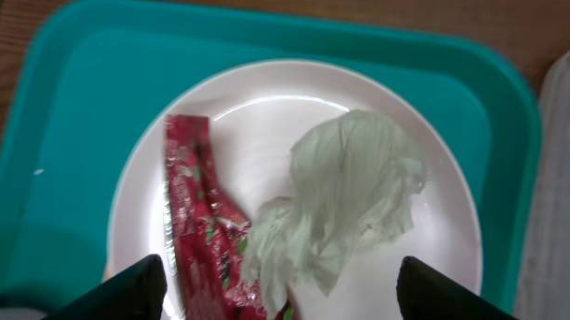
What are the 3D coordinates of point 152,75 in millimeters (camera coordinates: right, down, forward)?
(-90, -57, 204)

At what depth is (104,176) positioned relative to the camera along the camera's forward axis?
202 mm

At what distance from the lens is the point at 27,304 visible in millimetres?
202

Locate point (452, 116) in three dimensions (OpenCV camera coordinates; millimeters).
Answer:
(92, -24, 168)

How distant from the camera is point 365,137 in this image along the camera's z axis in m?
0.16

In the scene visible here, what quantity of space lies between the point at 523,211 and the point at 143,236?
0.20 metres

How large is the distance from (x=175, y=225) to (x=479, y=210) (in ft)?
0.52

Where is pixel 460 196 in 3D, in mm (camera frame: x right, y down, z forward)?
(86, 18, 149)

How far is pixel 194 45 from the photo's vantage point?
200 mm

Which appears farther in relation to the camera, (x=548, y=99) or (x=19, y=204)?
(x=19, y=204)

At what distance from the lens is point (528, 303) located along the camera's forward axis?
15.1cm

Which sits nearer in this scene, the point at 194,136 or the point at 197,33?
the point at 194,136

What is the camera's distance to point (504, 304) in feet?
0.47

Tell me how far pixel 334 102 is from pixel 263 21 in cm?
6.5

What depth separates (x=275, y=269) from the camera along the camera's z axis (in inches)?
6.64

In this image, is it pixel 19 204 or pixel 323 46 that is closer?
pixel 323 46

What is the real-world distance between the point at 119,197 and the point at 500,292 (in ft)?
0.68

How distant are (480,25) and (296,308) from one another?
0.19 metres

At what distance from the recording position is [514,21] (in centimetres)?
17.2

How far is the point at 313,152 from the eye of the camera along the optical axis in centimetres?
17.0

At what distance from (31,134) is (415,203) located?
0.834 feet
